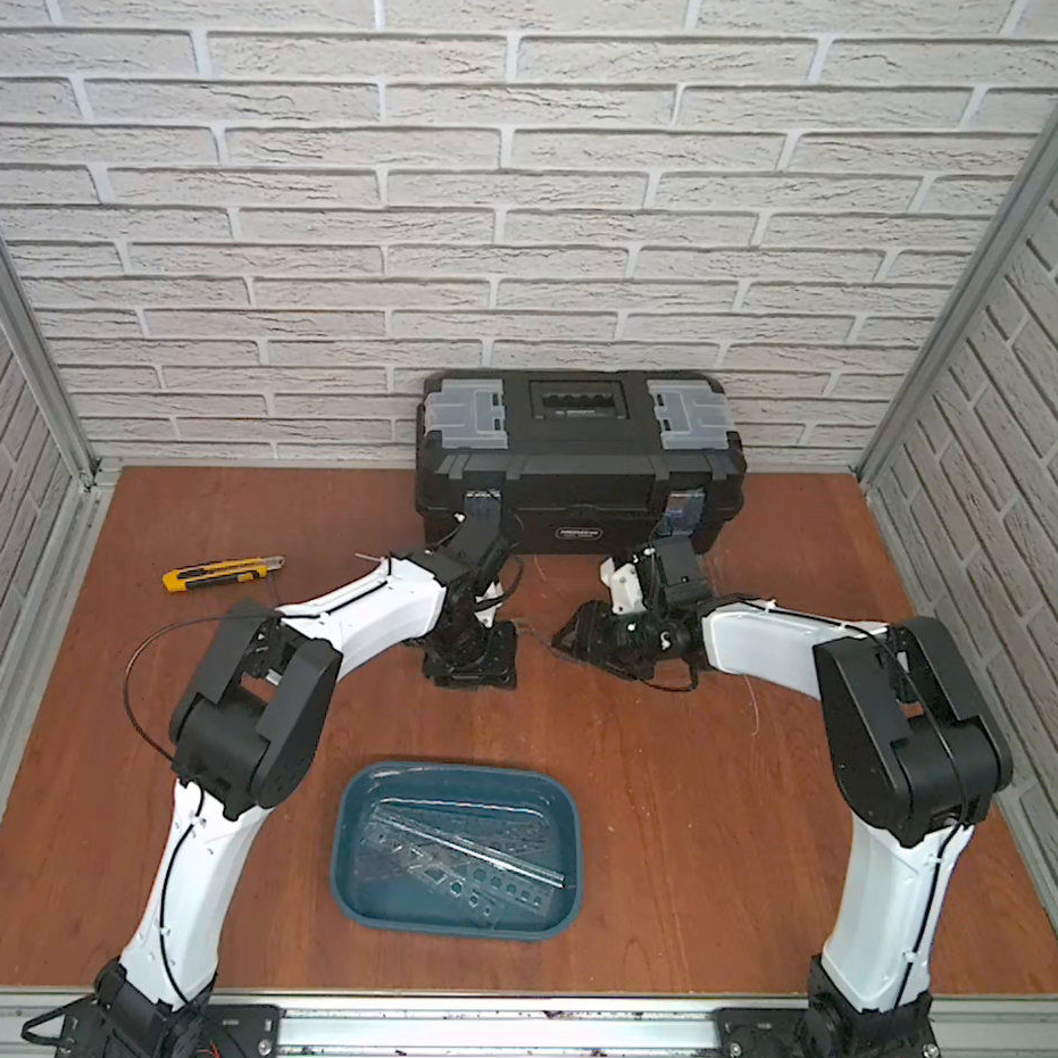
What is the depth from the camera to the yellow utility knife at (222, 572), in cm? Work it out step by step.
Real size ≈ 16.2 cm
Edge pixels: (160, 580), (284, 563)
Size in pixels = √((284 - 160)² + (580 - 563)²) = 125 px
Focal length ≈ 820 px
Depth = focal length · real size / size in pixels = 820 · 16.2 / 125 = 106.3 cm
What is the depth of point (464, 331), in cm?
109.2
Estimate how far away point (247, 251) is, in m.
1.01
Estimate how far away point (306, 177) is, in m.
0.93
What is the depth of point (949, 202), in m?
0.95
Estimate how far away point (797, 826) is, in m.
0.90
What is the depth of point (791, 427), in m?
1.23
